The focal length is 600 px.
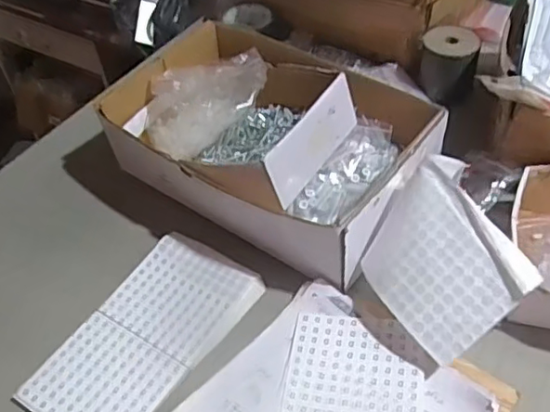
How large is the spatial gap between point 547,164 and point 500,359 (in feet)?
0.73

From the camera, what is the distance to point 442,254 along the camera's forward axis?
541 millimetres

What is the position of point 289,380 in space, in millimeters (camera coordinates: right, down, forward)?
(13, 160, 551)

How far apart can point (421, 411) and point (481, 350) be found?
0.328ft

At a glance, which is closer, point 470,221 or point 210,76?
point 470,221

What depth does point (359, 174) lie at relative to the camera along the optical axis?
2.154 ft

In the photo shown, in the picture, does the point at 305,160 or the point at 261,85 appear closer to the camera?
the point at 305,160

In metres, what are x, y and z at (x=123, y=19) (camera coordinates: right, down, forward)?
(-0.257, -0.316, 1.021)

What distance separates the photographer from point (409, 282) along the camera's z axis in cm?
54.7

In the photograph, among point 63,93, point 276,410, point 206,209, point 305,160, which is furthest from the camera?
point 63,93

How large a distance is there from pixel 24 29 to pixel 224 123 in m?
0.75

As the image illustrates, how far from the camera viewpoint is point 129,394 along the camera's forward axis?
55.7cm

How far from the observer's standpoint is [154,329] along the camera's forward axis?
600 millimetres

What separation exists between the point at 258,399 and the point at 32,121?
1041 mm

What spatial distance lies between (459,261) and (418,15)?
1.353 feet

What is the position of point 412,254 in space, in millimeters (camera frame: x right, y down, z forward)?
(126, 45, 550)

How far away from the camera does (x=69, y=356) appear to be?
1.908 feet

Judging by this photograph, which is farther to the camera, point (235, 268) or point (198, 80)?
point (198, 80)

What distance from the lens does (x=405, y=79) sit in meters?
0.85

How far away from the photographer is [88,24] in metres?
1.13

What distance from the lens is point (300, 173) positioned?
630mm

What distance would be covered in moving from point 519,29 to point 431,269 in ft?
1.15

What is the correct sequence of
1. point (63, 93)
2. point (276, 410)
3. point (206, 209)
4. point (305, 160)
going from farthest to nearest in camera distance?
point (63, 93) → point (206, 209) → point (305, 160) → point (276, 410)
